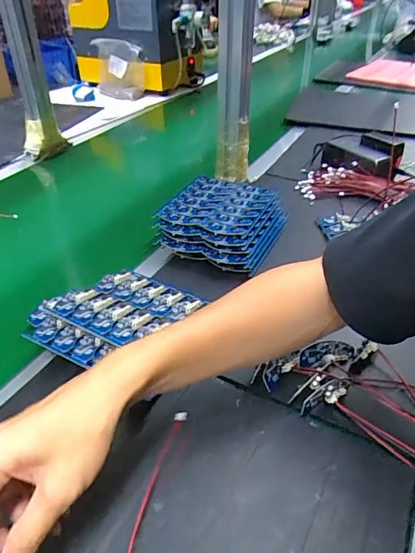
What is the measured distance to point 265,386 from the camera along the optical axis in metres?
0.42

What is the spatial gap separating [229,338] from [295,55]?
1.89m

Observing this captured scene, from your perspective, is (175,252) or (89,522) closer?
(89,522)

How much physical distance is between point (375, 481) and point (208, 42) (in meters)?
1.65

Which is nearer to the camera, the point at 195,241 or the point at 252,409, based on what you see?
the point at 252,409

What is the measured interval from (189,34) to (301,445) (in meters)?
1.12

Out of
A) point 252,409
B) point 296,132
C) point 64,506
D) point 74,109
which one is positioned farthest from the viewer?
point 74,109

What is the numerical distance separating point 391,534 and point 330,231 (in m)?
0.43

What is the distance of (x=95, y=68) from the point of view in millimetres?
1408

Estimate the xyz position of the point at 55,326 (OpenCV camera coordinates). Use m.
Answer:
(-0.163, 0.054, 0.455)

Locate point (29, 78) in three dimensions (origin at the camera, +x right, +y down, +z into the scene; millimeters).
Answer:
(-331, -368, 788)

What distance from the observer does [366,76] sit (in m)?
1.44

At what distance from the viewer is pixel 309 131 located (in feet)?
3.24

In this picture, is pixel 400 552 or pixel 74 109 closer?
pixel 400 552

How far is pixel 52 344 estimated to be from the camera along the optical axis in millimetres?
432

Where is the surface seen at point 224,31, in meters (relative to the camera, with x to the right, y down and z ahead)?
(0.022, -0.317, 0.548)

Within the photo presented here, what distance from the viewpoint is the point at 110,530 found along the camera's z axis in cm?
32.2

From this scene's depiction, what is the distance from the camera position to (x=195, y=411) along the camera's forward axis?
0.40m

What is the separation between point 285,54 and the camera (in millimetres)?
1823

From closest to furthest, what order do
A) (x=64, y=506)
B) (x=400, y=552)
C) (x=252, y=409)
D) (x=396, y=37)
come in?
(x=64, y=506), (x=400, y=552), (x=252, y=409), (x=396, y=37)

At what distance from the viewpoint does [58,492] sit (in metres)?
0.25

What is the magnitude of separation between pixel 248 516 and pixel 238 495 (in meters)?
0.02

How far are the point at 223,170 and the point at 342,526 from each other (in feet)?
1.85
